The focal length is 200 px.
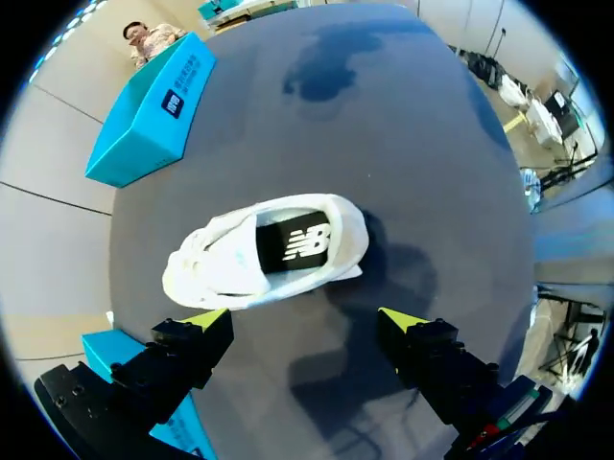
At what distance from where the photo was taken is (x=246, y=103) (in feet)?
1.05

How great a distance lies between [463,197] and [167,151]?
504 mm

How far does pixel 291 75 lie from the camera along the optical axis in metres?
0.31

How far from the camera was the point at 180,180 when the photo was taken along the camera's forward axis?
1.072 ft

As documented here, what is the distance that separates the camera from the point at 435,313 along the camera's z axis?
21.0cm

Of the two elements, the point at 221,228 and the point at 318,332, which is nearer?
the point at 221,228

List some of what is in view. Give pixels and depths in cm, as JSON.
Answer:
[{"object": "dark insole", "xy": [293, 245], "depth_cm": 22.0}]

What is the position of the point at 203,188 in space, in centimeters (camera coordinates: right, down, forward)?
(-17.3, -7.9, 30.9)

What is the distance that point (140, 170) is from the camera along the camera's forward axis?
0.33 m

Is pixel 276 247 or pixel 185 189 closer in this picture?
pixel 276 247

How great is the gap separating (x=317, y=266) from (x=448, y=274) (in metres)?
0.17

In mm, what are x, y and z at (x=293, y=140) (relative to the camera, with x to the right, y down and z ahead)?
(-18, -143, 284)

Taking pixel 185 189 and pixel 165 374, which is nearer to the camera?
pixel 165 374

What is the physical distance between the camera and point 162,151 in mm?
292

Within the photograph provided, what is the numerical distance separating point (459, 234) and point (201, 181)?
40.8 centimetres

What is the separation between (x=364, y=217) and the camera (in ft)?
0.81

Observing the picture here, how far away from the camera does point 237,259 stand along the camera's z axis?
16.7 cm

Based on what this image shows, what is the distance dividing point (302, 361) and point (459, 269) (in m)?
0.24
